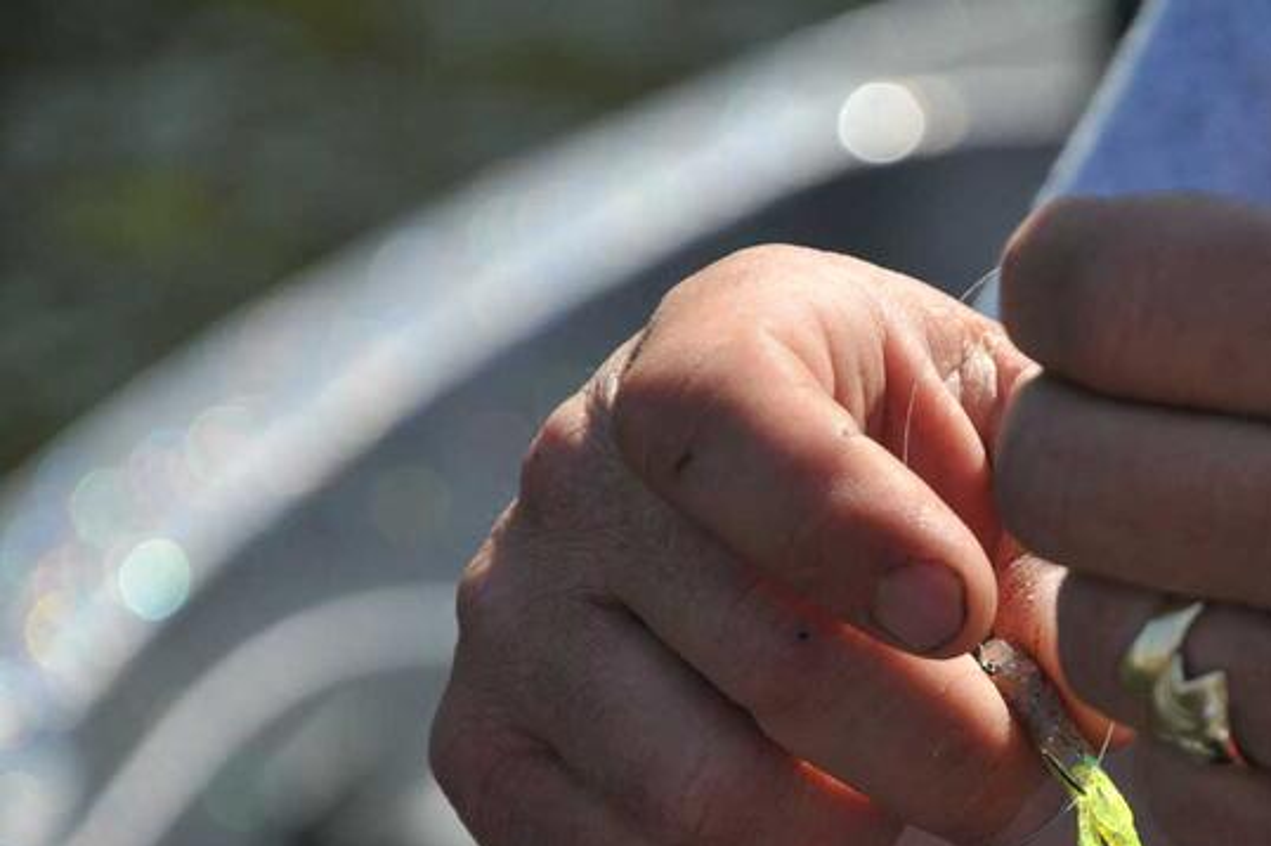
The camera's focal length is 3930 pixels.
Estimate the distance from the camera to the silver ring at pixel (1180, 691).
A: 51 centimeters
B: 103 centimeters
A

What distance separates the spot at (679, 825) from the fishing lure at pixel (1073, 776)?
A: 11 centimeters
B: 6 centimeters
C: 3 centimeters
B

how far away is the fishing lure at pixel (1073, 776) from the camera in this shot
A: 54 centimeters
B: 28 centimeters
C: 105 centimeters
A

